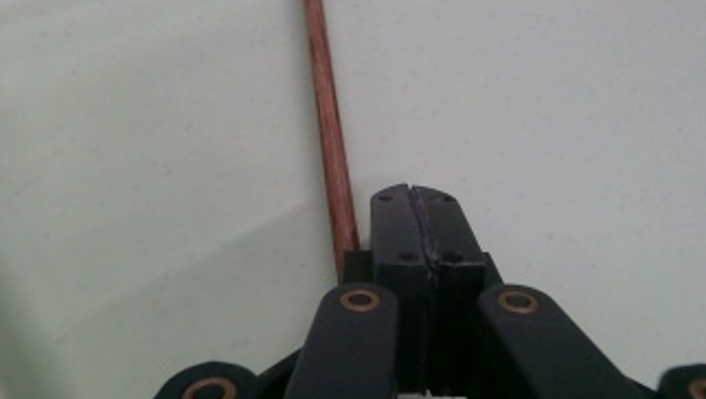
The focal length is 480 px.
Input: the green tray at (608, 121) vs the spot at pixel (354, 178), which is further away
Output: The green tray at (608, 121), by depth.
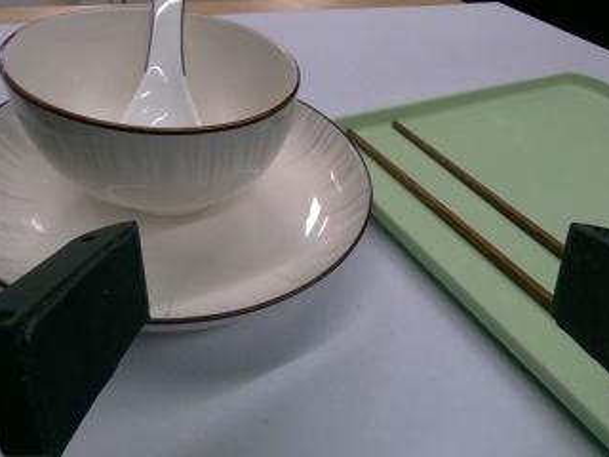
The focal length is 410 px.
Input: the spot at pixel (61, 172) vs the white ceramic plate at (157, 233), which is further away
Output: The white ceramic plate at (157, 233), by depth.
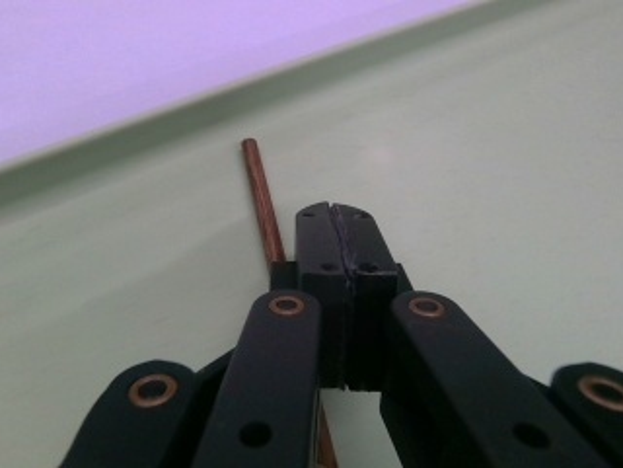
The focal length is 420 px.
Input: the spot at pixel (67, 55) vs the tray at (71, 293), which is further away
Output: The spot at pixel (67, 55), by depth.
